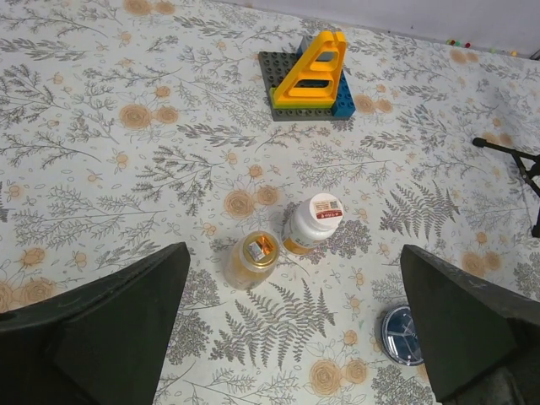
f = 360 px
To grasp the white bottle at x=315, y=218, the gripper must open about 4.5 centimetres.
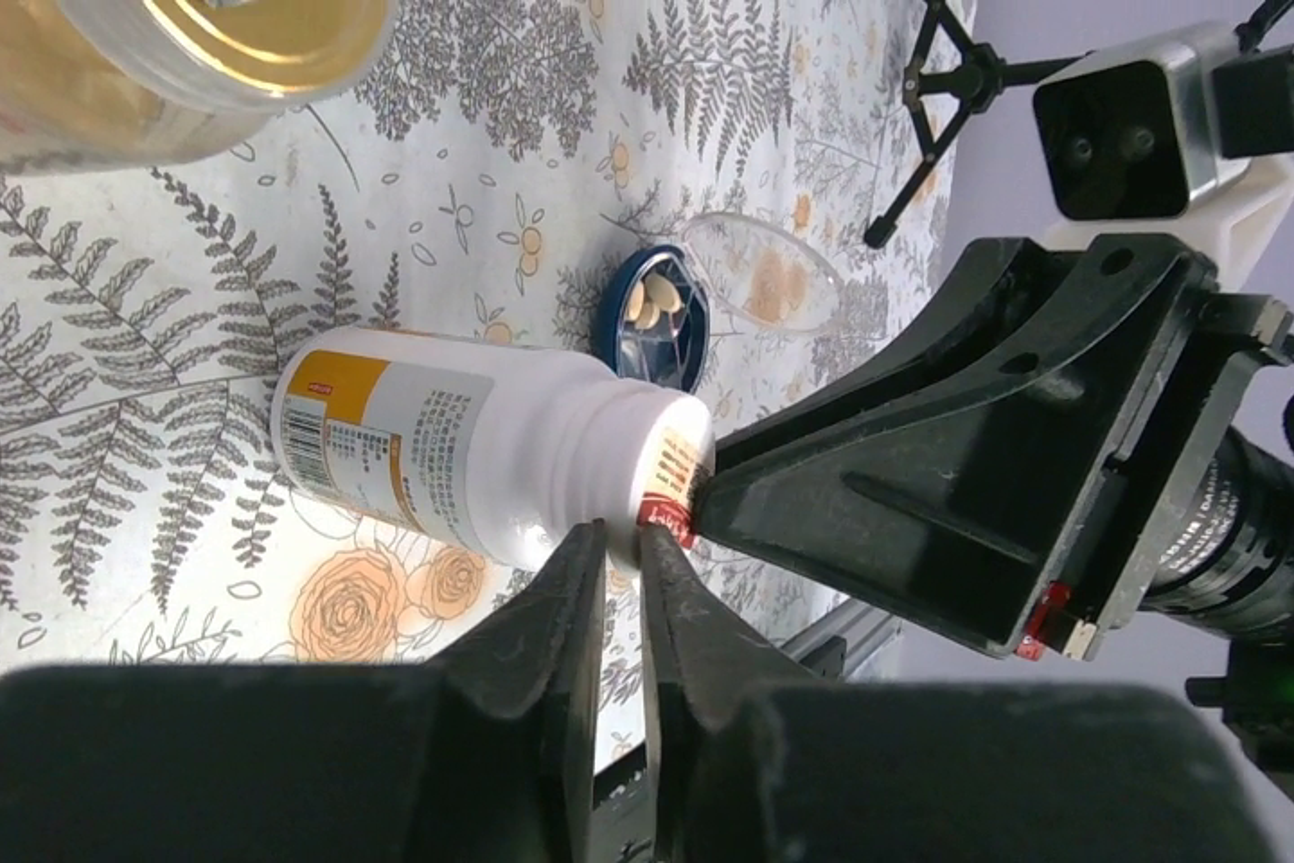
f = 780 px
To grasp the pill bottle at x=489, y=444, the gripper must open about 4.5 centimetres.
